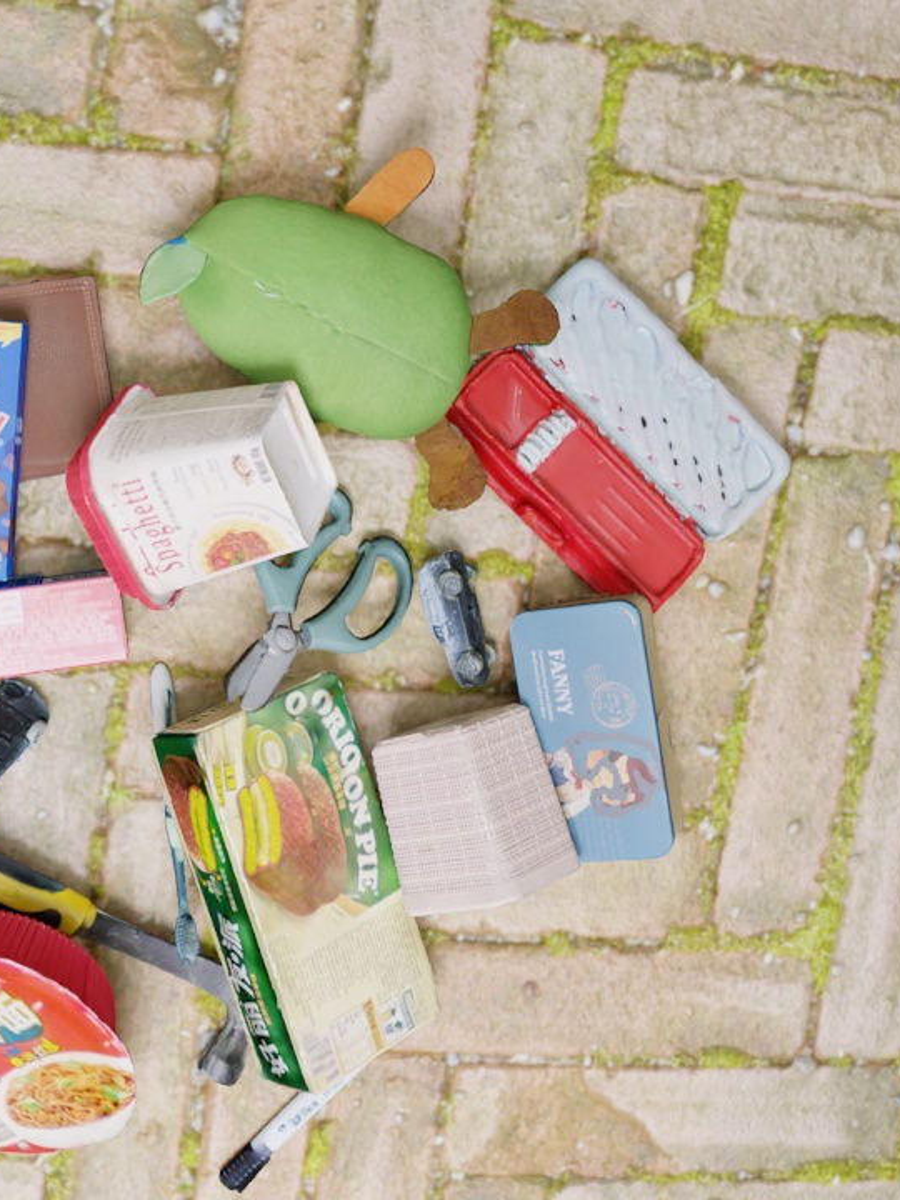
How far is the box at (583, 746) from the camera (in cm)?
98.6
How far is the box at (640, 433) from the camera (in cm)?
99.9
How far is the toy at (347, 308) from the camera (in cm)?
94.2
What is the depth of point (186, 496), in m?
0.844
